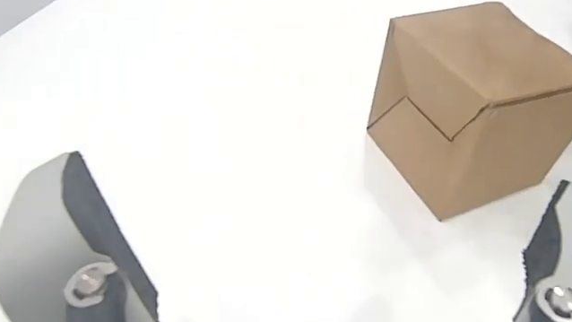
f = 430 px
the tabletop at pixel (146, 45) vs the carton at pixel (476, 106) farther	The tabletop
the carton at pixel (476, 106) measured width	0.119 m
